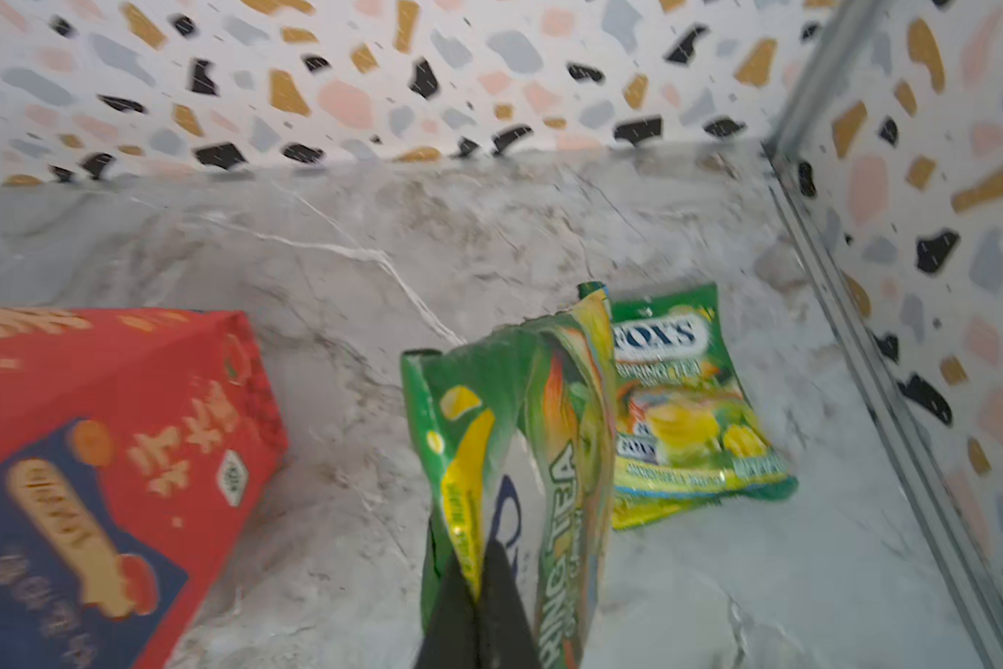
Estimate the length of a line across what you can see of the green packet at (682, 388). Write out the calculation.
Actual size ≈ 15.6 cm
Edges: (664, 294), (704, 503)
Size in pixels = √((704 - 664)² + (503 - 294)²) = 213 px
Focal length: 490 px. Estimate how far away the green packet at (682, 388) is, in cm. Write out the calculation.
Distance from the camera = focal length × actual size / size in pixels = 490 × 15.6 / 213 = 35.9 cm
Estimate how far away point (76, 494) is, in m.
0.192
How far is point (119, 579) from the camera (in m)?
0.195
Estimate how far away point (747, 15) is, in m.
0.464
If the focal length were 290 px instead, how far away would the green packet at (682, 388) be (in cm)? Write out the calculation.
Distance from the camera = focal length × actual size / size in pixels = 290 × 15.6 / 213 = 21.2 cm
